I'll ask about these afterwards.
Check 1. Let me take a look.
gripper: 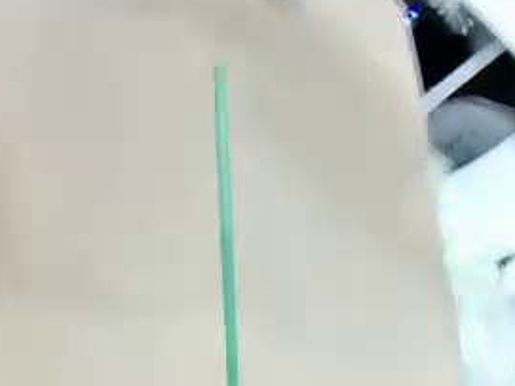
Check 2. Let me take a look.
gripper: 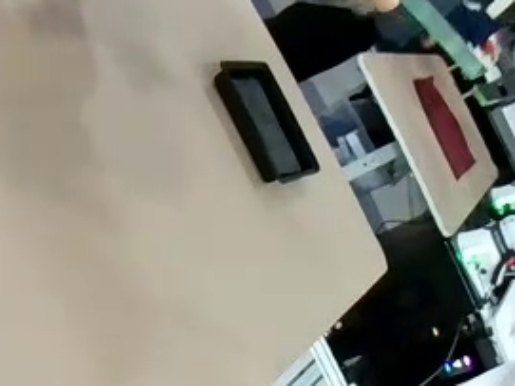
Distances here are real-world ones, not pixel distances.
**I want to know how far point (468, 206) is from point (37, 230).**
196.4 centimeters

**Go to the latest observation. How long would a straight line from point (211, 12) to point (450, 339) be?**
156.4 centimeters

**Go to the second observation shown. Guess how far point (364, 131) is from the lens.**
239.9 centimeters

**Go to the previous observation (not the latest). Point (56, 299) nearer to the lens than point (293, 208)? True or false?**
true

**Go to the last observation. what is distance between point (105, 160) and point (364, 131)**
179.3 centimeters

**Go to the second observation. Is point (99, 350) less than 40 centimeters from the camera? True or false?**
false

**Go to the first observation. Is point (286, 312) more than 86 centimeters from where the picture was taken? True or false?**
false

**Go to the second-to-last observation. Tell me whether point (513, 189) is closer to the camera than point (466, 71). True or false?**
true

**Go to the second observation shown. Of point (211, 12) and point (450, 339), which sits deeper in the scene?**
point (450, 339)

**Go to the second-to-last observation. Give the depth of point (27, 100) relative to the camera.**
37.8 centimeters

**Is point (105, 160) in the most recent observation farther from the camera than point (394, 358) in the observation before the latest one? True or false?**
true

